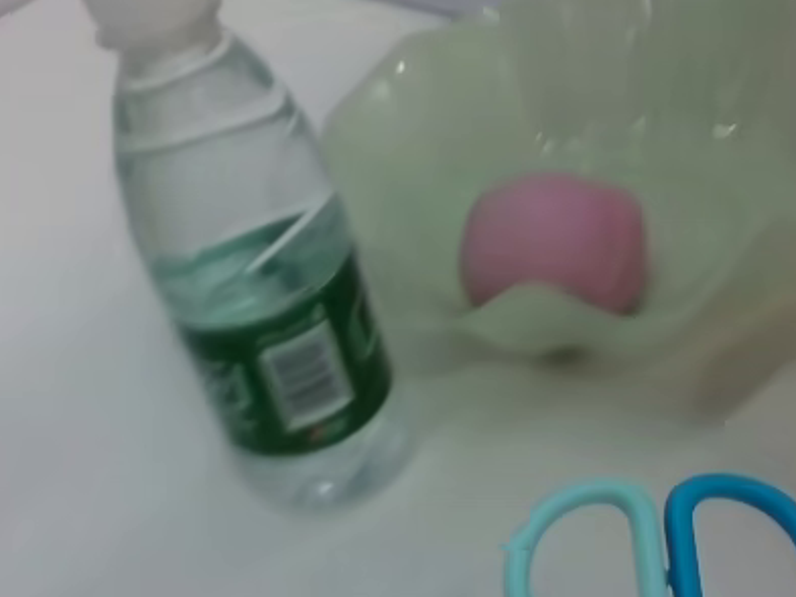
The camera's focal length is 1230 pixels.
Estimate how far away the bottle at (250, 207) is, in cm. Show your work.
Actual size ≈ 5.6 cm
Edges: (140, 252), (327, 177)
Apparent size = √((327 - 140)² + (252 - 177)²) = 201 px
Depth = focal length × actual size / apparent size = 1230 × 5.6 / 201 = 34.3 cm
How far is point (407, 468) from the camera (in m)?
0.407
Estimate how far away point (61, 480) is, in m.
0.443
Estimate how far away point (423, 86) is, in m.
0.490
